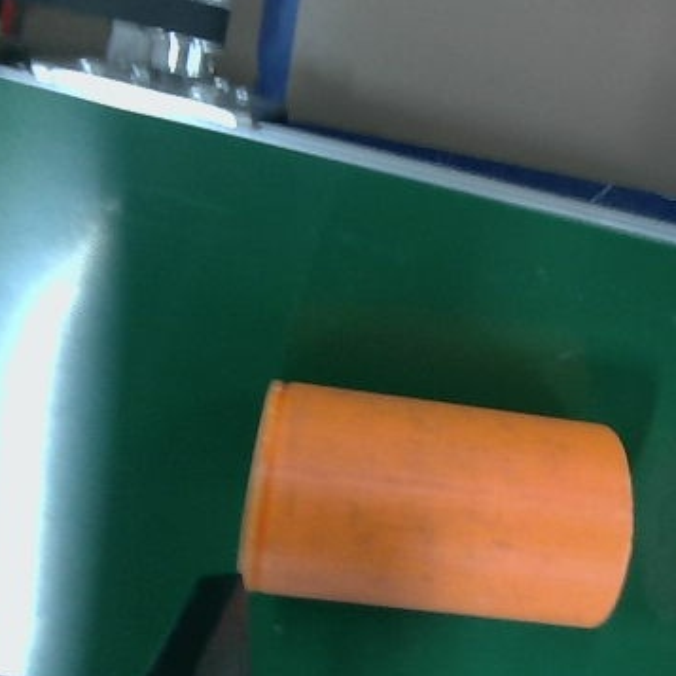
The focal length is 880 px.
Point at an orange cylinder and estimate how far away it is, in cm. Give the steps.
Location: (398, 502)
Edge pixels: (248, 483), (632, 535)
Apparent size = sqrt((632 - 248)^2 + (535 - 483)^2) = 388 px
Physical size: about 9.1 cm
Depth = focal length * physical size / apparent size = 880 * 9.1 / 388 = 20.6 cm
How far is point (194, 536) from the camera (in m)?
0.23
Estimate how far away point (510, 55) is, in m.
0.29
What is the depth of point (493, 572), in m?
0.20
